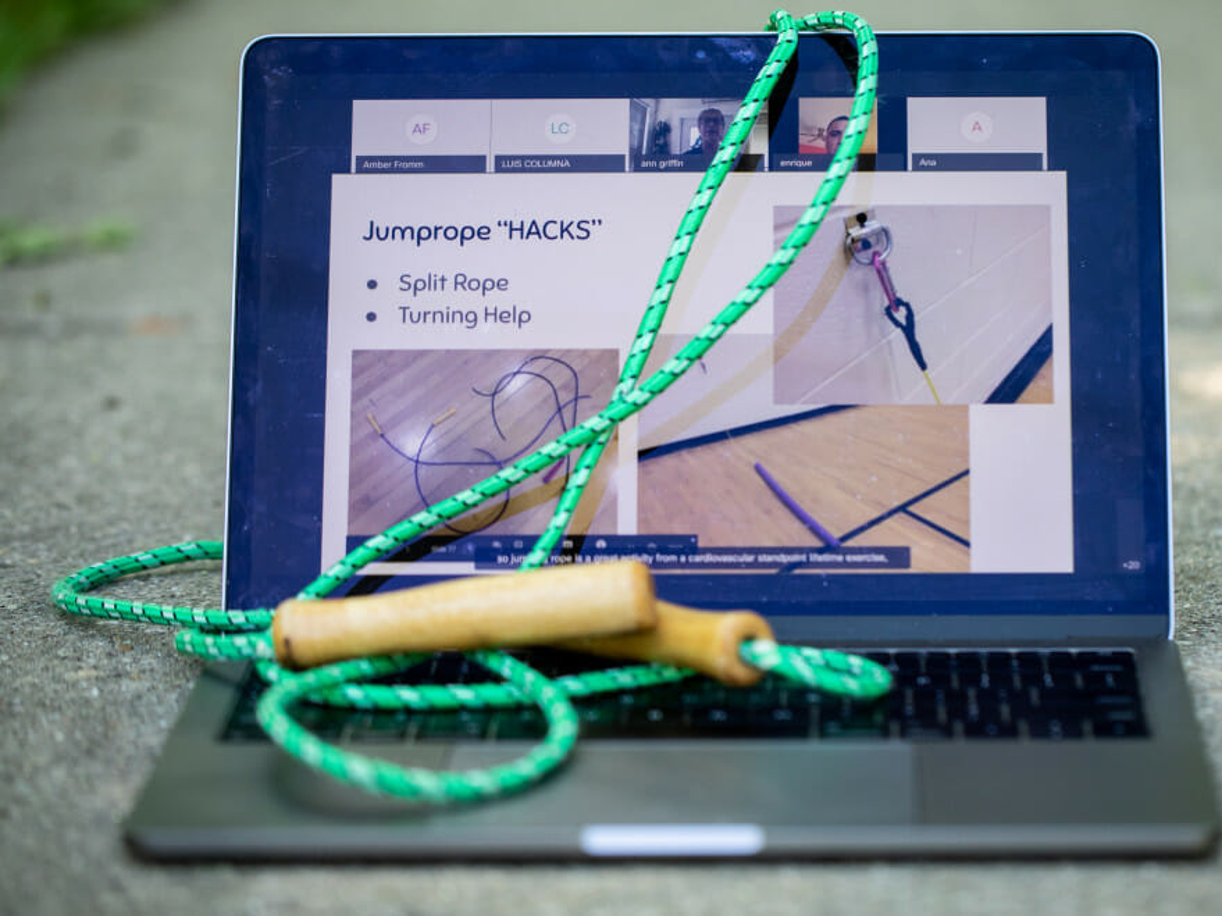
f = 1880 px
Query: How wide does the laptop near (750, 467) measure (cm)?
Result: roughly 31.5 cm
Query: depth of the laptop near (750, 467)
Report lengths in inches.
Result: The laptop near (750, 467) sits about 24.7 in away.
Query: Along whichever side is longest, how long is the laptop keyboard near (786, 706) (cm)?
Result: About 27.2 cm.
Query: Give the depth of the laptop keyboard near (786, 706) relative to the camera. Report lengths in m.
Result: Its depth is about 0.569 m.
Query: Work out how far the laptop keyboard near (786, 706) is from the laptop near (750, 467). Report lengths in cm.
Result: Looks like 9.3 cm.
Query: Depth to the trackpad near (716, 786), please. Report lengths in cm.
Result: I'd say 53.1 cm.
